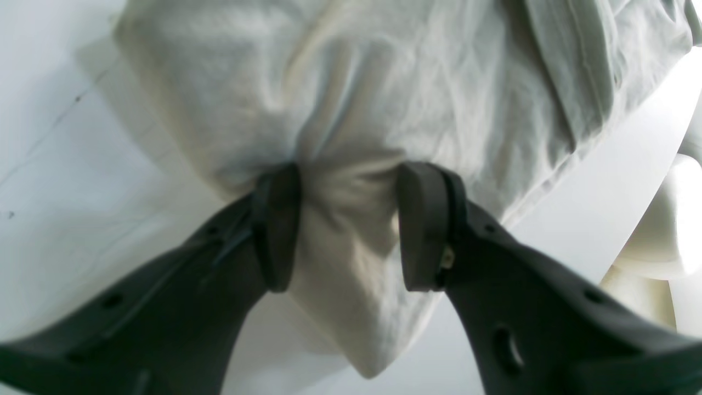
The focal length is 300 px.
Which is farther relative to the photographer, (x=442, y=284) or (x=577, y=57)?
(x=577, y=57)

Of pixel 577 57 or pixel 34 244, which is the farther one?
pixel 577 57

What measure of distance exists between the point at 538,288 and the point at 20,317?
14.6cm

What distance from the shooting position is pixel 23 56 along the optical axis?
8.9 cm

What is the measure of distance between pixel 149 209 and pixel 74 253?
25 millimetres

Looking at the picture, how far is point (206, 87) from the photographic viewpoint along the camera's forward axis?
0.093 meters

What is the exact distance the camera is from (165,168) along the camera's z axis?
0.102 meters

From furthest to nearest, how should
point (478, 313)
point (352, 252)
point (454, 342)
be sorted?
point (454, 342) > point (352, 252) > point (478, 313)

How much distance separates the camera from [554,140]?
155 mm

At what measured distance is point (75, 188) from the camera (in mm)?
94

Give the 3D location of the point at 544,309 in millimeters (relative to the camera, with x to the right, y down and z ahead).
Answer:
(38, 22, 60)

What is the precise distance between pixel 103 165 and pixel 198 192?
1.17 inches

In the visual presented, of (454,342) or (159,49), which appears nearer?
(159,49)

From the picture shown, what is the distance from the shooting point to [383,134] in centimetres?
11.1

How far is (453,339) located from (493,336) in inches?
3.93

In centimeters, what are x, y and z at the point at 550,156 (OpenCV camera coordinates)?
(10.1, -2.3, 15.5)

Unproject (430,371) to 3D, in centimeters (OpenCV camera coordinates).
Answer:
(3.9, 9.1, 15.9)

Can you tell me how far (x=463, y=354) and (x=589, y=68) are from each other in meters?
0.168

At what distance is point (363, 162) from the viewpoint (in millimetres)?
111

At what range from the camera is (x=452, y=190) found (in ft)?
0.283

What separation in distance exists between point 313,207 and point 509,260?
6.9 centimetres

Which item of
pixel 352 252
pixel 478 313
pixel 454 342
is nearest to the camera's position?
pixel 478 313

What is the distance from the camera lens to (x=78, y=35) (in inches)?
3.66
